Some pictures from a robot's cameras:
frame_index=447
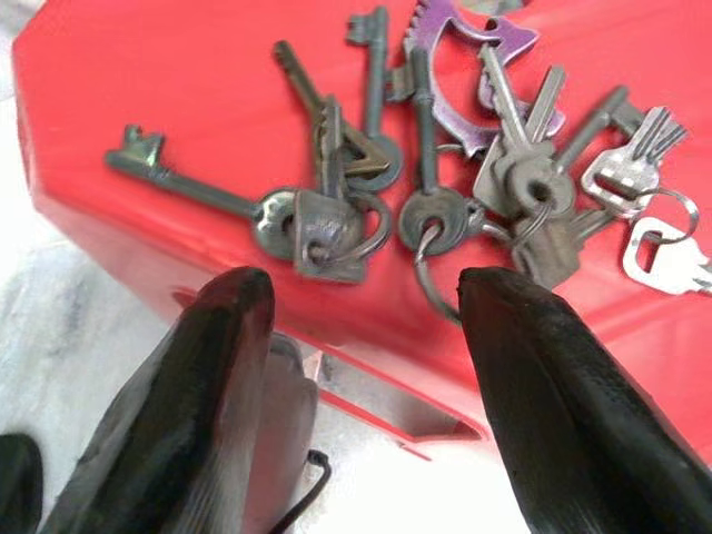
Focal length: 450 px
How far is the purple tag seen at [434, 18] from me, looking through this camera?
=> 14.7 cm
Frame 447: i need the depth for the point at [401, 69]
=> 13.9 cm
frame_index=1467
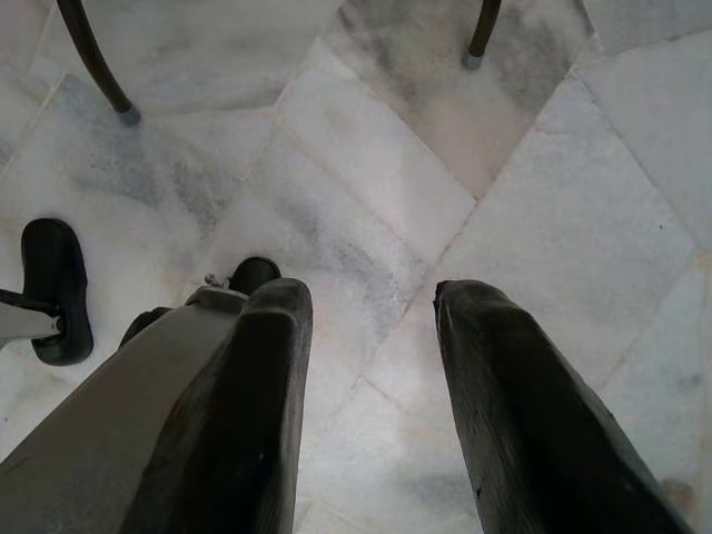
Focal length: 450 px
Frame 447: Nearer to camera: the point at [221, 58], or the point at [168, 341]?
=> the point at [168, 341]
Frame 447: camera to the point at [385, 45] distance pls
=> 14.4 cm
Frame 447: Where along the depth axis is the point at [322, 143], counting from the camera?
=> 12.8 cm
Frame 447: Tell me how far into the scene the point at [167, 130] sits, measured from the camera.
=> 13.5 cm
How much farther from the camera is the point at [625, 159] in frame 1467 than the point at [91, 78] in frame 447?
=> 51.7 cm
